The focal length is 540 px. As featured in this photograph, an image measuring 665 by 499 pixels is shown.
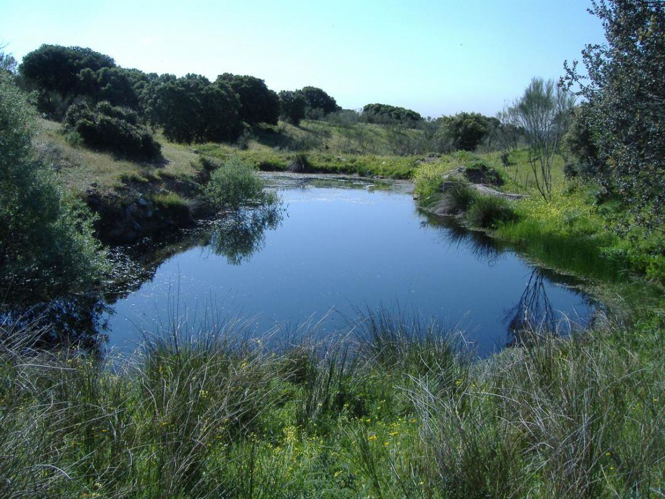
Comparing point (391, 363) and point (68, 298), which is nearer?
point (391, 363)

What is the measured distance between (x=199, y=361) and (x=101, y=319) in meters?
5.22

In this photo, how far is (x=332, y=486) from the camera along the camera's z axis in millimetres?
3330

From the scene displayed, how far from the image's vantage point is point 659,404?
3770 mm

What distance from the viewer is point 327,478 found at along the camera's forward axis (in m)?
3.44

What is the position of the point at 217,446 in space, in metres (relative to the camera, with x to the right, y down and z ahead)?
(-0.75, 1.27, 3.48)

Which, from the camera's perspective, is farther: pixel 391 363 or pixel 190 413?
pixel 391 363

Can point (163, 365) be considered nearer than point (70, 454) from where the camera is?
No

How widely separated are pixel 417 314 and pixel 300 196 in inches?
655

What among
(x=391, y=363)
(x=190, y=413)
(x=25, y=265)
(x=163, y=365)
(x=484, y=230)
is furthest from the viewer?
(x=484, y=230)

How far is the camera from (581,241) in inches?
511

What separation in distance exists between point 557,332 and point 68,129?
1906cm

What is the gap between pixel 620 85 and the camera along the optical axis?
264 inches

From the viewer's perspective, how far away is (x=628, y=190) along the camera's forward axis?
7.27 meters

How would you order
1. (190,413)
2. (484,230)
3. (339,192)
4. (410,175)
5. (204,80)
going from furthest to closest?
1. (204,80)
2. (410,175)
3. (339,192)
4. (484,230)
5. (190,413)

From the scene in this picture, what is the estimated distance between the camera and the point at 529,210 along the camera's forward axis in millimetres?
16906

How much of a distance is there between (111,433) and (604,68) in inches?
284

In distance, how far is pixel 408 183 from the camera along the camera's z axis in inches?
1264

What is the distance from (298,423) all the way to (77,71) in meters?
39.3

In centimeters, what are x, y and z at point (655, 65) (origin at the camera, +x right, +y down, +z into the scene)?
(375, -213, 625)

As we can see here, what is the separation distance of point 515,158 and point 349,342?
26419 millimetres

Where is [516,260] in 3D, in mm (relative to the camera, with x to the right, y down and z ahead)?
(4860, 300, 14180)

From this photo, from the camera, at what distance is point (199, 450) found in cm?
324
